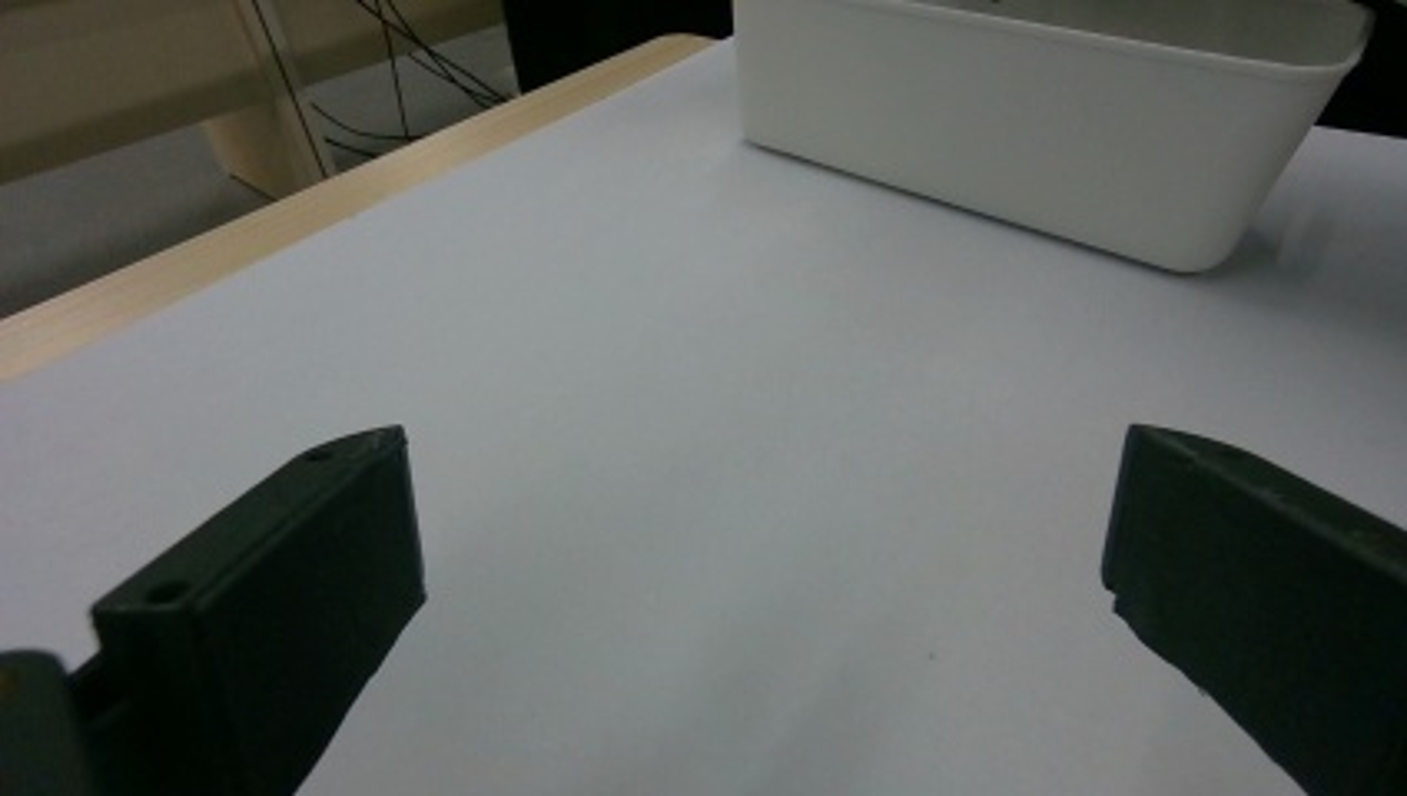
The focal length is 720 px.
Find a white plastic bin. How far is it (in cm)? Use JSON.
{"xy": [1100, 121], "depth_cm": 30.2}
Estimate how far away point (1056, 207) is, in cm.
33.6
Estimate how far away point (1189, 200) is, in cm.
30.0
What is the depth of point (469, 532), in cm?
23.4
